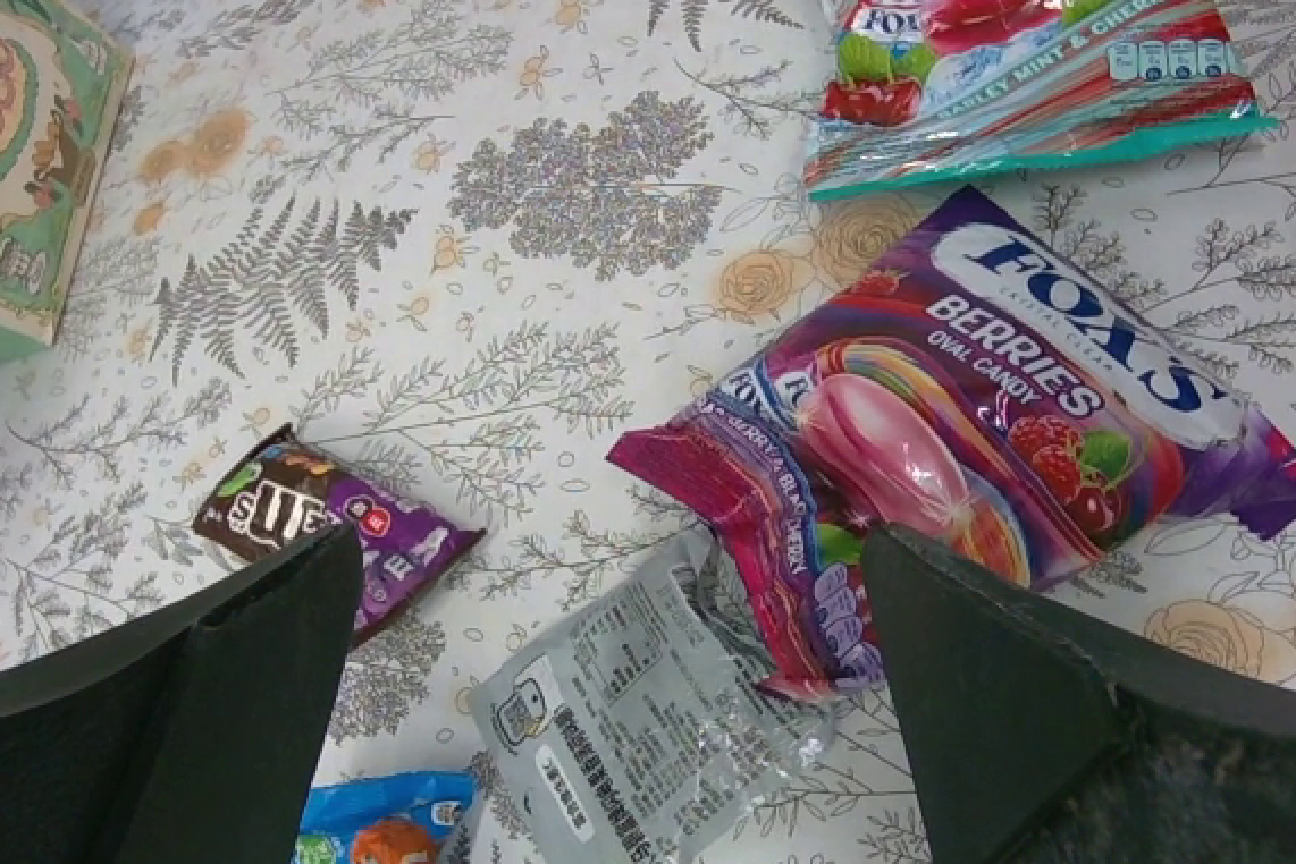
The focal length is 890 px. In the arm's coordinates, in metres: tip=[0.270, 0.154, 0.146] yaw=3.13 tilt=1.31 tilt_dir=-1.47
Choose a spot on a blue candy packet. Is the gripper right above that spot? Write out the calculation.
Blue candy packet: at (373, 833)
Spot straight below the gripper: (775, 656)
Error right in the image ≈ -0.123 m
Error up in the image ≈ -0.045 m
Image right, in the arm's axes = (cos(yaw), sin(yaw)) = (cos(3.13), sin(3.13)) = (-1.000, 0.012)
Image up, in the arm's axes = (-sin(yaw), cos(yaw)) = (-0.012, -1.000)
Move = error right × image right + error up × image up = -0.123 × (-1.000, 0.012) + (-0.045) × (-0.012, -1.000) = (0.124, 0.044) m
Target = tip + move = (0.270, 0.154) + (0.124, 0.044) = (0.394, 0.198) m
Length of the move = √(0.124² + 0.044²) = 0.132 m
Lined up (within 0.02 m)? 0.132 ≥ 0.02, so no
